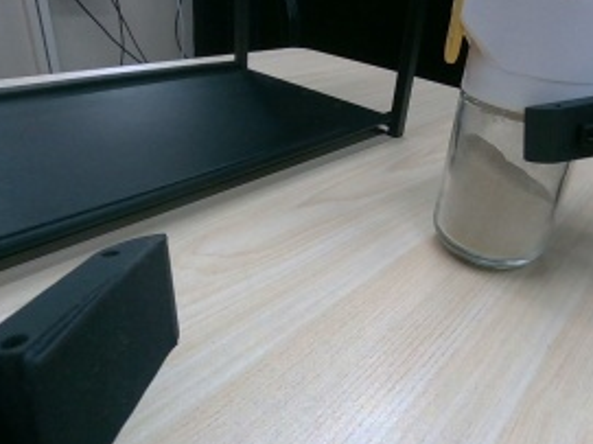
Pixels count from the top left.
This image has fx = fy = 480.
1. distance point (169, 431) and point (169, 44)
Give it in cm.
Approx. 178.6cm.
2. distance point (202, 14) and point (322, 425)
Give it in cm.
Approx. 151.1cm.
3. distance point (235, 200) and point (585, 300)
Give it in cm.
Approx. 19.7cm.
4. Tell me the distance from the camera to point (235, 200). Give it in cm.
Approx. 28.8cm.
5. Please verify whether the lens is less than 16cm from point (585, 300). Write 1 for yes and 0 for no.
0
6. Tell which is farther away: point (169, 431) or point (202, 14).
Point (202, 14).
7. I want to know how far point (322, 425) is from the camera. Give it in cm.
Approx. 15.8cm.
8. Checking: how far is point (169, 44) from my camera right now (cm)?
Approx. 175.0cm.
